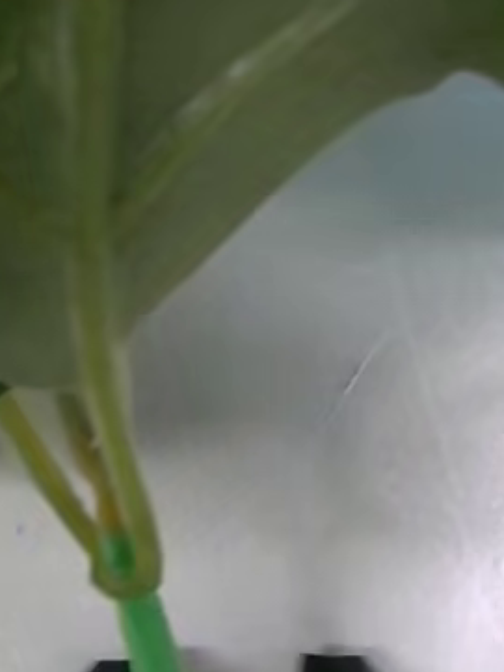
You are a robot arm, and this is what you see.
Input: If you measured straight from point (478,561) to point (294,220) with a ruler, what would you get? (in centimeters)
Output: 5.0 centimeters.
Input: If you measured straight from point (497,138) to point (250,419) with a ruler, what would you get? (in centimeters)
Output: 4.6 centimeters.
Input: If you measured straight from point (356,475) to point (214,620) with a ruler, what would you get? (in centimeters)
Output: 2.8 centimeters.
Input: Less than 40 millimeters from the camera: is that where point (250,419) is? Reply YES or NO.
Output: NO.
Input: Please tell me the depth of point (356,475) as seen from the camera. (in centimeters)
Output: 9.6 centimeters.
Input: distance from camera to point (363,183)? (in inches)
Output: 3.5 inches.
